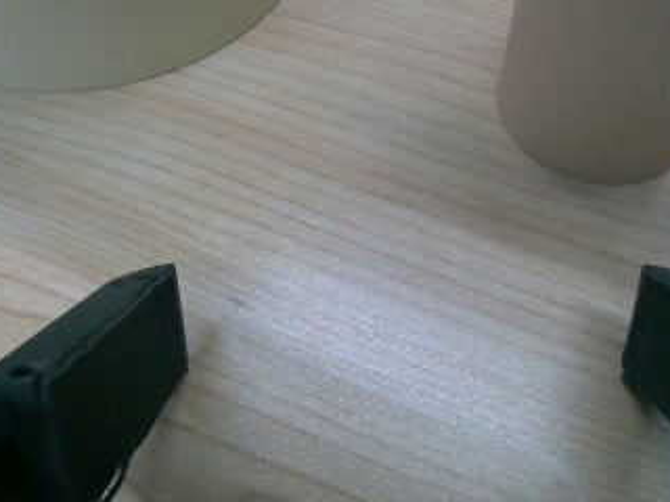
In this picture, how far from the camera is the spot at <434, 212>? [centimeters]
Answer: 11.3 centimeters
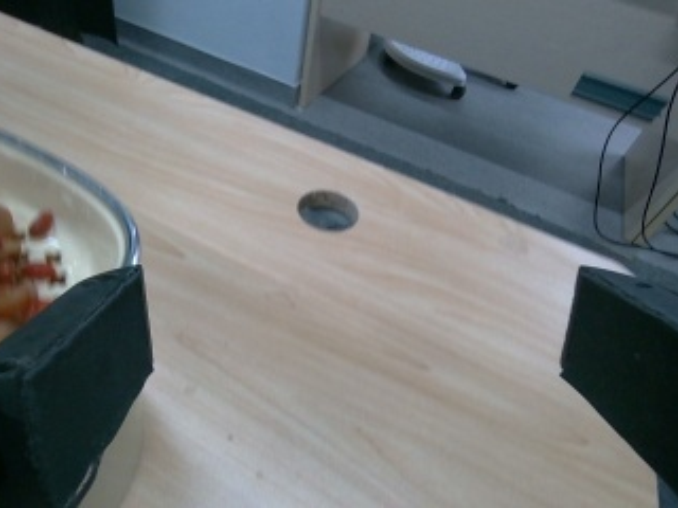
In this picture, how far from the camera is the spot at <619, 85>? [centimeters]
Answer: 121.0 centimeters
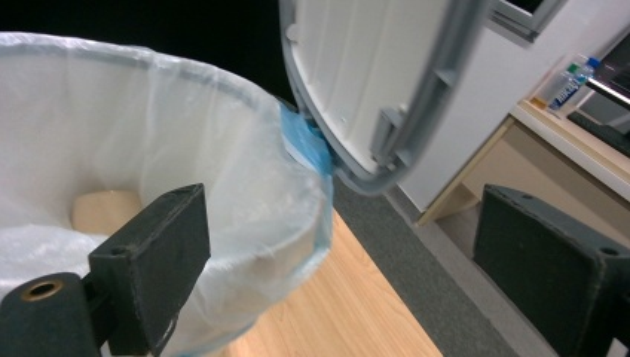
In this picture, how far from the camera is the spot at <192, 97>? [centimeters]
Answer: 26.2 centimeters
